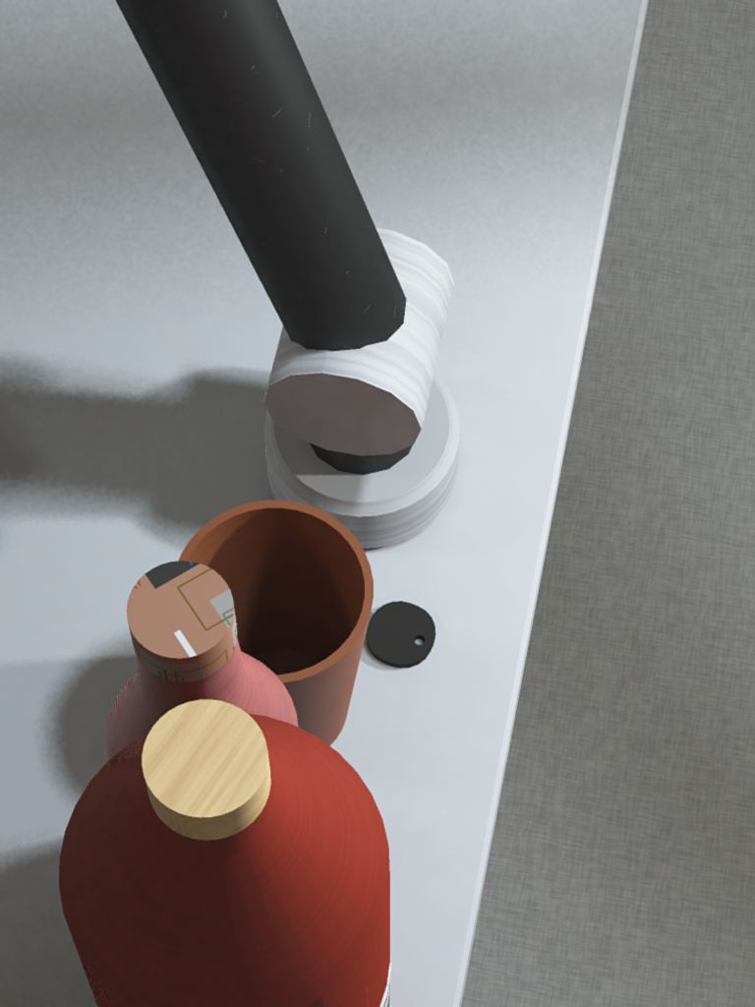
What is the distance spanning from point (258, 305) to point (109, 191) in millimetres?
83

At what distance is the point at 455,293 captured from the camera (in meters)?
1.031

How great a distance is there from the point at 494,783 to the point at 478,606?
0.071 meters

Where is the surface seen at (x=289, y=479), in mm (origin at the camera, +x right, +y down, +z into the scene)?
(-33, -9, 955)

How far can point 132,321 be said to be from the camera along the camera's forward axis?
1.026 meters

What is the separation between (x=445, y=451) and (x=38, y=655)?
171mm

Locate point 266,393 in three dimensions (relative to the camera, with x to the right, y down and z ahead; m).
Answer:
(-0.039, -0.038, 0.893)

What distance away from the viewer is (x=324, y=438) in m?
0.914

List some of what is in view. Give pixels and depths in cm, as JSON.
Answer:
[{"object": "key", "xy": [400, 634], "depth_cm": 95.8}]

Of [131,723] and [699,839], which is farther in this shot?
[699,839]

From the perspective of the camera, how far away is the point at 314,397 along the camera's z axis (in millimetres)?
889

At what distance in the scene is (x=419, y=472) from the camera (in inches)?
37.57

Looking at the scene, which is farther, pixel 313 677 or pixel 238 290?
pixel 238 290

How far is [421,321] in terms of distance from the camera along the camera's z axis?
35.16 inches

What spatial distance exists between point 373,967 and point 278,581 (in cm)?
24.5

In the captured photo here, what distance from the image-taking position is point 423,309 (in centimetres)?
89.5

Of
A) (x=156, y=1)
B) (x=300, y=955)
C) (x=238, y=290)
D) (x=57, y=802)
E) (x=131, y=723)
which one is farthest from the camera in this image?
(x=238, y=290)

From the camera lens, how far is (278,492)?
97.2 cm
